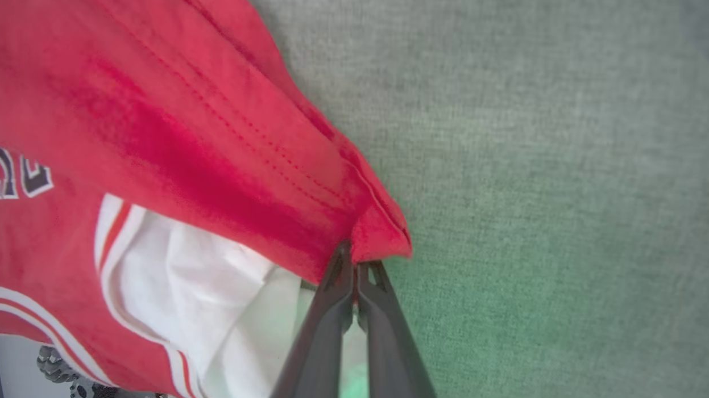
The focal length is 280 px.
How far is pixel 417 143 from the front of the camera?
9.8 cm

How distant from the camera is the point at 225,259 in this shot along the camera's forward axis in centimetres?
10.4

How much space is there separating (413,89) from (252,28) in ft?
0.190

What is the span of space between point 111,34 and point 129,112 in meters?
0.028

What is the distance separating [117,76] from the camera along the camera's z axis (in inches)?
3.97

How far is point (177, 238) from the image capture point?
0.330 feet

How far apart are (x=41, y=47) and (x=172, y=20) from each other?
5.7 cm

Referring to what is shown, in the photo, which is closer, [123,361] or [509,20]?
[509,20]

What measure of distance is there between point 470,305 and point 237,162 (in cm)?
10.1

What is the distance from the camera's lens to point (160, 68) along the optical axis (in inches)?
3.84

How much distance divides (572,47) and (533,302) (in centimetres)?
8.5

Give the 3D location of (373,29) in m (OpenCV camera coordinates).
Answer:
(0.006, -0.053, 0.088)

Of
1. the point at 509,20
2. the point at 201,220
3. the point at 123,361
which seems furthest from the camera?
the point at 123,361

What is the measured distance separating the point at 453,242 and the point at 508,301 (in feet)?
0.100

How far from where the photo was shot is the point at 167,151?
10.3cm

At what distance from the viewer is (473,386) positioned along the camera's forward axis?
114 mm

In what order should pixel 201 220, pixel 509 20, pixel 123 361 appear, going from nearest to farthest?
pixel 509 20 < pixel 201 220 < pixel 123 361

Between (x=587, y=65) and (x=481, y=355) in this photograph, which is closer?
(x=587, y=65)

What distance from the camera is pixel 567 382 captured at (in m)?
0.105

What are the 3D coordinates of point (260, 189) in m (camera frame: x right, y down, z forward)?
(-0.034, -0.003, 0.102)

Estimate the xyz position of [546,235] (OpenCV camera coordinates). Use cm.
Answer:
(6.6, 1.3, 9.7)

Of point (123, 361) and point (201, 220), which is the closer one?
point (201, 220)

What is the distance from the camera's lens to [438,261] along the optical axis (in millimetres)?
105
